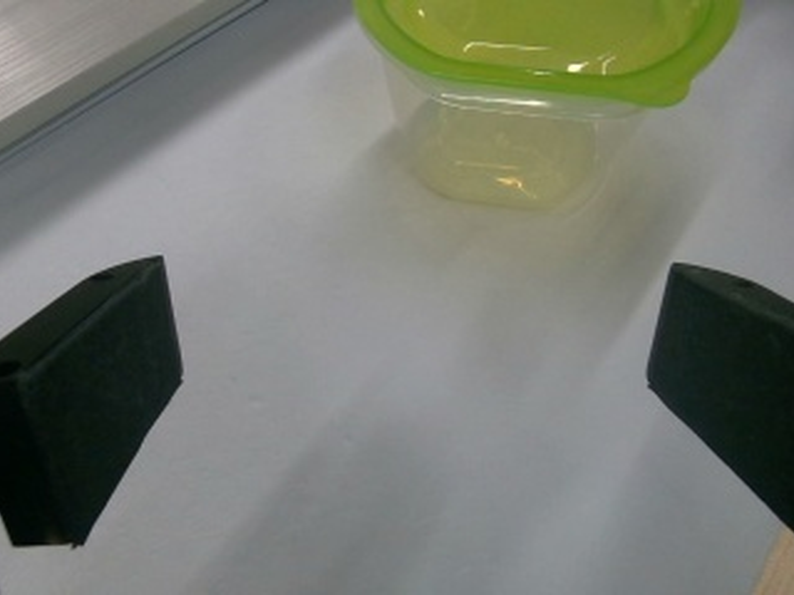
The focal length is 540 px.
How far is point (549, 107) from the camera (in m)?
0.13
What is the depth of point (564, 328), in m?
0.16
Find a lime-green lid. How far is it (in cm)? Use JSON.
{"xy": [624, 50], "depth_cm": 15.2}
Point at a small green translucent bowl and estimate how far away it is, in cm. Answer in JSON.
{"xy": [529, 80], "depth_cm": 12.5}
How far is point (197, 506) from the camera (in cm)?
13.6
